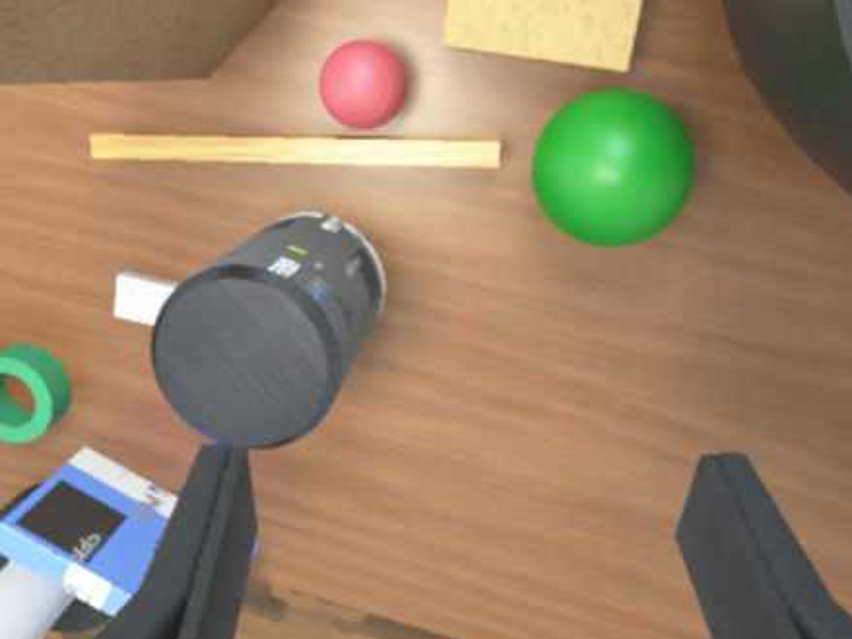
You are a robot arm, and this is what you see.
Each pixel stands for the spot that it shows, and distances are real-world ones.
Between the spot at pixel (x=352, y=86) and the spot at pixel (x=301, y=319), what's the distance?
107 mm.
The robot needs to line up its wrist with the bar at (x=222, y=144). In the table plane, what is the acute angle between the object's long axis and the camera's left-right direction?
1°.
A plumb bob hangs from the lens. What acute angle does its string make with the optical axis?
20°.
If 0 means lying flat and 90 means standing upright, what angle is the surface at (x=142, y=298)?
0°.
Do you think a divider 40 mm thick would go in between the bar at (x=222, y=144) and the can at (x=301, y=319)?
No.
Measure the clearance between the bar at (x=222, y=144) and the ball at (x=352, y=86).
4 mm.
